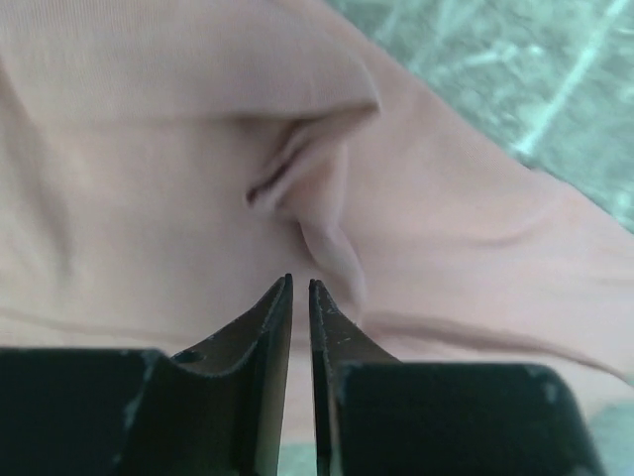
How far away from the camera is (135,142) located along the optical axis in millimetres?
136

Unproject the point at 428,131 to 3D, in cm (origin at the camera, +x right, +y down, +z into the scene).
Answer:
(5.0, -4.8, 17.0)

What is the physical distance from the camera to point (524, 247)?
0.773ft

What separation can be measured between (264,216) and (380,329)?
100 mm

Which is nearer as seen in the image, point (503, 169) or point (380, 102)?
point (380, 102)

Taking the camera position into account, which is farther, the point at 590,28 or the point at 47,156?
the point at 590,28

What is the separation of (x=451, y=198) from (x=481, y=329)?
0.366ft

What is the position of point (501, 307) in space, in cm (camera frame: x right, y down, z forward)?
(12.5, 4.5, 25.9)

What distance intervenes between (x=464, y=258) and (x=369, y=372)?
19.5cm

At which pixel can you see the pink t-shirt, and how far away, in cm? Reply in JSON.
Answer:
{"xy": [178, 149], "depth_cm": 14.2}

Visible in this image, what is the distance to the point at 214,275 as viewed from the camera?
0.572 ft

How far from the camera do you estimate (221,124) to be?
143mm

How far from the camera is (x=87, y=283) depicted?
0.499ft

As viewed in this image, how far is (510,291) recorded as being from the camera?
253mm

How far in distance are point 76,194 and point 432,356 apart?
0.677 feet

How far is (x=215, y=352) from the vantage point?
0.08 m

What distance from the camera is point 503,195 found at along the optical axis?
0.681ft

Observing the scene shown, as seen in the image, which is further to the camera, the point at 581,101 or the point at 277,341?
the point at 581,101
